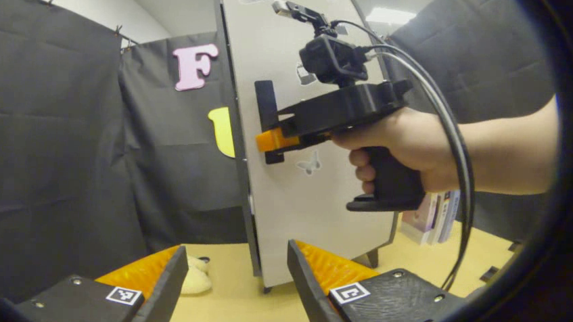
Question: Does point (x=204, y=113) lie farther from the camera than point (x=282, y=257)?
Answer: yes

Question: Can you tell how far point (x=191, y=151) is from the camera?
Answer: approximately 98.2 centimetres

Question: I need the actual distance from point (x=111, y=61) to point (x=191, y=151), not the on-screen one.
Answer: approximately 78.5 centimetres

